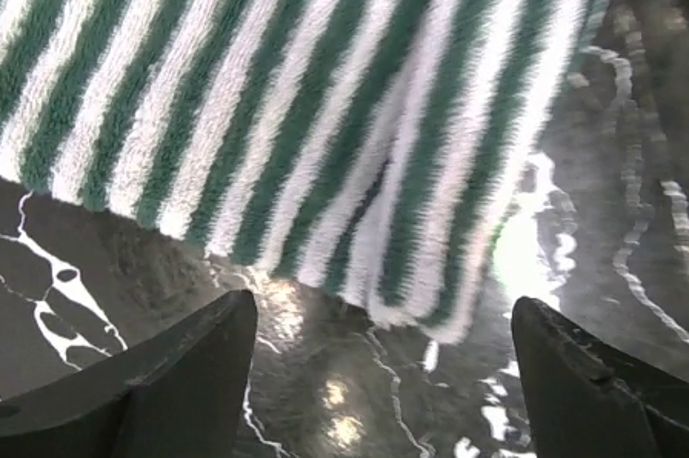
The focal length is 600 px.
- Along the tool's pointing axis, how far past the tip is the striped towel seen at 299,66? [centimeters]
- Roughly 7.0cm.
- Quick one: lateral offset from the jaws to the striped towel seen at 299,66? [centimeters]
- 2.6cm to the left.
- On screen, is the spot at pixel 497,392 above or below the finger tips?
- Below.
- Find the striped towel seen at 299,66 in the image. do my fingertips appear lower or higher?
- Lower.
